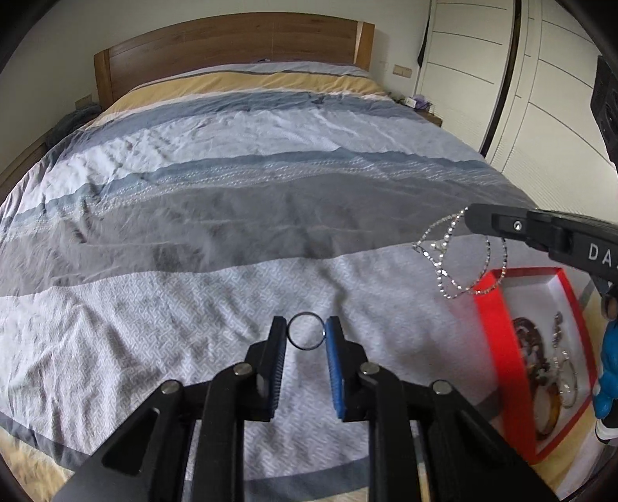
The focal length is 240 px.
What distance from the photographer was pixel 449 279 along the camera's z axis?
222 mm

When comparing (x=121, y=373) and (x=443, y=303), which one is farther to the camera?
(x=443, y=303)

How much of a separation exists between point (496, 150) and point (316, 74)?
1.105 metres

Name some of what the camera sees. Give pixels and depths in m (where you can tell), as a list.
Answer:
- chain (459, 256)
- red box (496, 333): 0.165 m
- wooden headboard (232, 40)
- thin dark ring (306, 330)

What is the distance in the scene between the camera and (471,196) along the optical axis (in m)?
0.356

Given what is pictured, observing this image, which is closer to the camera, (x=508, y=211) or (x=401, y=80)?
(x=508, y=211)

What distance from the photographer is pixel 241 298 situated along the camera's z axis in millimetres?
194

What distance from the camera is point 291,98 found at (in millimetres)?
732

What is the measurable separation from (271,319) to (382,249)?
13.6 cm

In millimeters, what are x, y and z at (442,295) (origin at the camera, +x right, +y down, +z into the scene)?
(132, 43, 208)

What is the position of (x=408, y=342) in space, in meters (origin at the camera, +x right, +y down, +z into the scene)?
(0.083, 0.075, 0.178)

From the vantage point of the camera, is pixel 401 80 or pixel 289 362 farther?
pixel 401 80

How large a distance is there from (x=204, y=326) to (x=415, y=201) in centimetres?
30.6

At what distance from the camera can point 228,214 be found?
26.7cm

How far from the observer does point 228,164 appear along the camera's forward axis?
1.187 ft

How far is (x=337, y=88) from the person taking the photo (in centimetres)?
98.1

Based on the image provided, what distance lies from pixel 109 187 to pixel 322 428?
0.472 metres

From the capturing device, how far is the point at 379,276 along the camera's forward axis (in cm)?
22.3
